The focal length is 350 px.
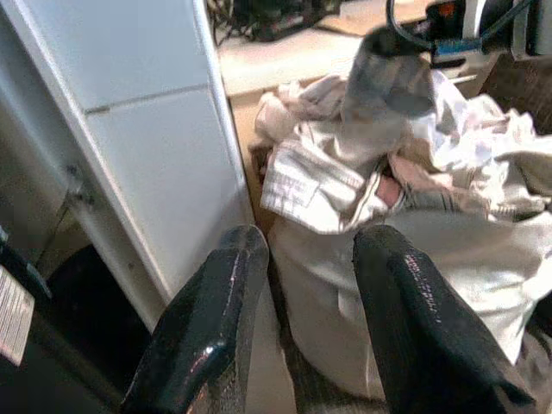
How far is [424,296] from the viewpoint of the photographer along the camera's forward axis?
0.210 ft

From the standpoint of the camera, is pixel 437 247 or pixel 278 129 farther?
pixel 278 129

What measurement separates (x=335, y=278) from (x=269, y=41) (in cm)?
53.3

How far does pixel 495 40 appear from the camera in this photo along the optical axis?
0.885 feet

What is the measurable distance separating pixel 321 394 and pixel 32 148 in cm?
43.6

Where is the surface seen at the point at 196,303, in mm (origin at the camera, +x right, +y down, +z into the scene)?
(-15, 18, 64)

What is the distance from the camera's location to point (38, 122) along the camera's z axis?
1.017 ft

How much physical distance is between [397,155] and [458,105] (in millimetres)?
79

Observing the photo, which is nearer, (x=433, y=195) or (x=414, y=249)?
(x=414, y=249)

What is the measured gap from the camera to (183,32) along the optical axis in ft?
0.966

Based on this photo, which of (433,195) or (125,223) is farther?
(125,223)

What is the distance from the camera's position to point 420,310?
6.2 centimetres

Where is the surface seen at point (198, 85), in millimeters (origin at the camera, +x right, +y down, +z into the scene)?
(-74, -113, 325)

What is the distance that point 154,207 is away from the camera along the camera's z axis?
15.58 inches

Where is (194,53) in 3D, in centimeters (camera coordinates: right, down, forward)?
(-7.3, -13.6, 30.7)

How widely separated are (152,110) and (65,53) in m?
0.080

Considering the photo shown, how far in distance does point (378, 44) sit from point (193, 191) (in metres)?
0.241

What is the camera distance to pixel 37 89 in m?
0.293

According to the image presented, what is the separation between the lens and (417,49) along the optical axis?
0.299 metres

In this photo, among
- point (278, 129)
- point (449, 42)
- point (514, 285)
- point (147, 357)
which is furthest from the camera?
point (278, 129)

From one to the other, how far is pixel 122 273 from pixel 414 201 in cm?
36.9

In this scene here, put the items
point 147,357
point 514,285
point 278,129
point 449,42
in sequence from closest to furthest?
point 147,357 < point 449,42 < point 514,285 < point 278,129

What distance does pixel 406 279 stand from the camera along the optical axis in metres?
0.068
